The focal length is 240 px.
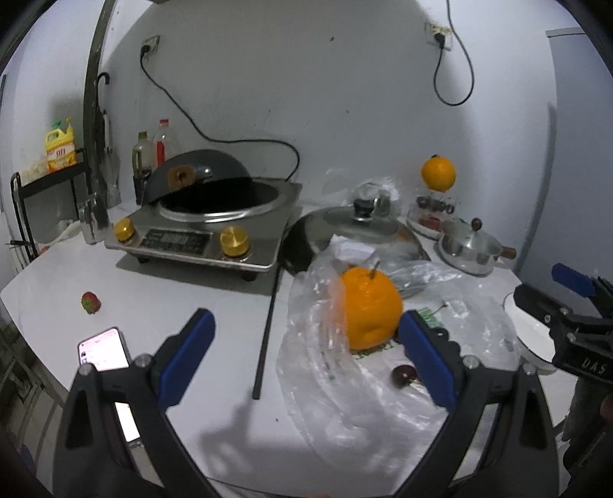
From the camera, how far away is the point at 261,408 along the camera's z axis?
7.29 inches

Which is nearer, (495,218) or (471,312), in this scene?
(471,312)

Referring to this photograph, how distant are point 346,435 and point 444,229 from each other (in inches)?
17.91

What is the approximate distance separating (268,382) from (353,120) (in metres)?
0.661

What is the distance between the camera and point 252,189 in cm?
51.0

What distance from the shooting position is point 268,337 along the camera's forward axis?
0.881 feet

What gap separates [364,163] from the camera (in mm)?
653

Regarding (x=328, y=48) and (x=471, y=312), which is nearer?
(x=471, y=312)

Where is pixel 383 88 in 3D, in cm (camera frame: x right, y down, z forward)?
(22.5, -46.2, 54.0)

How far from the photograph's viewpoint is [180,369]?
7.0cm

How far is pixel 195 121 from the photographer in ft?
2.071

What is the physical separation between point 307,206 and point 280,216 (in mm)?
321

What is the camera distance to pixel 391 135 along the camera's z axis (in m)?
0.603

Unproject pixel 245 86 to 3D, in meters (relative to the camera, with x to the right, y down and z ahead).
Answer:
(-0.181, -0.490, 0.573)

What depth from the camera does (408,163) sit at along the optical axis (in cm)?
63.4

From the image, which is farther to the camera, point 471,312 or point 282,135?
point 282,135

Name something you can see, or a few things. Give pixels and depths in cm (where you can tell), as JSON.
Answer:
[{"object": "lit phone", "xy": [104, 351]}, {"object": "white counter", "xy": [161, 291], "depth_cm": 31.9}, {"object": "orange", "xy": [370, 307], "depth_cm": 22.6}, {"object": "induction cooker", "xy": [199, 230], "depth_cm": 34.0}]

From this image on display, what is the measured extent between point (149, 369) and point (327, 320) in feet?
0.596
